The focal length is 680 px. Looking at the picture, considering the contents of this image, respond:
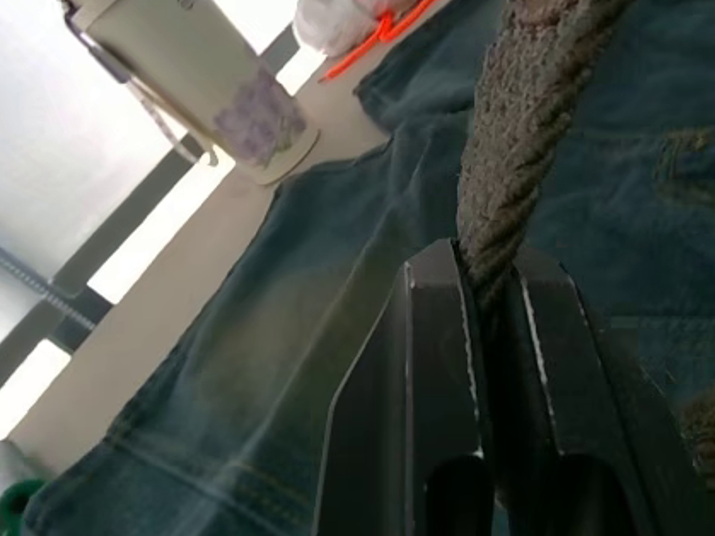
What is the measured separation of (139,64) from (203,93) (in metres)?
0.045

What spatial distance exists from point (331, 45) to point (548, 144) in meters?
0.571

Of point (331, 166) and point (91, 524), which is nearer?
point (91, 524)

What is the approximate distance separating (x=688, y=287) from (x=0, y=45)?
0.710 metres

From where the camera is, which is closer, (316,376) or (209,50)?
(316,376)

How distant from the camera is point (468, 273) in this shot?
3.11 inches

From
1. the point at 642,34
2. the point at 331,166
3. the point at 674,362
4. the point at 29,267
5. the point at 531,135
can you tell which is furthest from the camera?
the point at 29,267

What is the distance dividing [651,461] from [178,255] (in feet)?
1.782

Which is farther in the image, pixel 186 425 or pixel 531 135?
pixel 186 425

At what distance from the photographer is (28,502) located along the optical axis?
0.377 metres

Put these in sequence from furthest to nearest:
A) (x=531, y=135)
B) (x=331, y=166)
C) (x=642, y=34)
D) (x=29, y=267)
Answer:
(x=29, y=267) → (x=331, y=166) → (x=642, y=34) → (x=531, y=135)

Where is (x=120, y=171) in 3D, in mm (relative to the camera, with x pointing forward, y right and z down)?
(740, -253, -104)

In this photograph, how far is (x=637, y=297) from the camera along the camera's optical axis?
20.4cm

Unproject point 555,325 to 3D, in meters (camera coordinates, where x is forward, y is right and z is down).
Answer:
(0.070, 0.021, 0.006)

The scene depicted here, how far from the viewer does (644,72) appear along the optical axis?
268mm

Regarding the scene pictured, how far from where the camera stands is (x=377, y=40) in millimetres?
569

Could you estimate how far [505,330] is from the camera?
0.074 m

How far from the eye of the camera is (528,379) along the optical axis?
0.066 meters

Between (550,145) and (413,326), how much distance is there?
0.079 feet

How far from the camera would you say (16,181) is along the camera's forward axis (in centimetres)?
70.0

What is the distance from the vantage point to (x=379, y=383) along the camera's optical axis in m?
0.069

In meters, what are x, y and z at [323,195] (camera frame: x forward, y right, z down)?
(0.414, -0.020, -0.044)

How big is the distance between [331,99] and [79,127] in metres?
0.319
